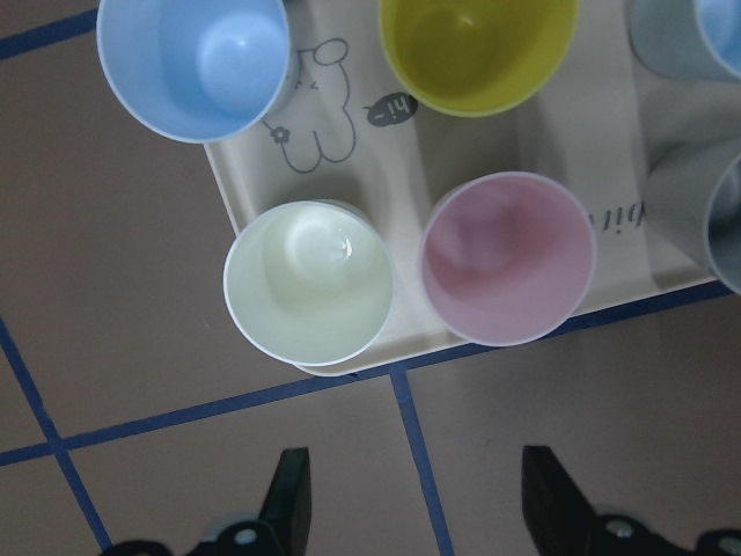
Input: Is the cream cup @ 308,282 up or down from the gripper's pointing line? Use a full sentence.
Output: In the gripper's frame, pointing straight at the cream cup @ 308,282 requires the gripper to move up.
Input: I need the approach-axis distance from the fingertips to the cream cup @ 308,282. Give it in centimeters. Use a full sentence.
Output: The fingertips would come level with the cream cup @ 308,282 after a forward move of 16.6 centimeters.
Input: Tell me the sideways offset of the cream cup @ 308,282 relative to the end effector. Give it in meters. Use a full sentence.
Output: The left/right gap between the gripper fingers and the cream cup @ 308,282 measures 0.053 meters left.
